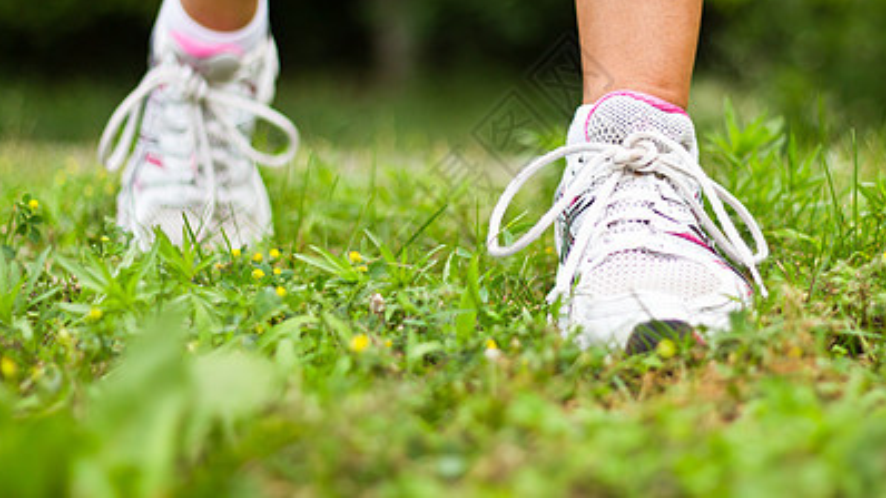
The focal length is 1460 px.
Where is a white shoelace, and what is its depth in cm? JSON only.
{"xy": [606, 185], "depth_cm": 81.1}
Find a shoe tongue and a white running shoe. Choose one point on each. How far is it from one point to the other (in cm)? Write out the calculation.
Shoe tongue: pixel (637, 118), depth ≈ 81.5 cm
White running shoe: pixel (640, 230), depth ≈ 78.5 cm
Offset across the image ≈ 6.1 cm
Depth offset = 81.5 − 78.5 = 3.0 cm
Straight-line distance = √(offset across the image² + depth offset²) = √(6.1² + 3.0²) = 6.8 cm
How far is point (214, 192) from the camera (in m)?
0.99
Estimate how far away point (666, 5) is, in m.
0.83
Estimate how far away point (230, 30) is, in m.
1.02
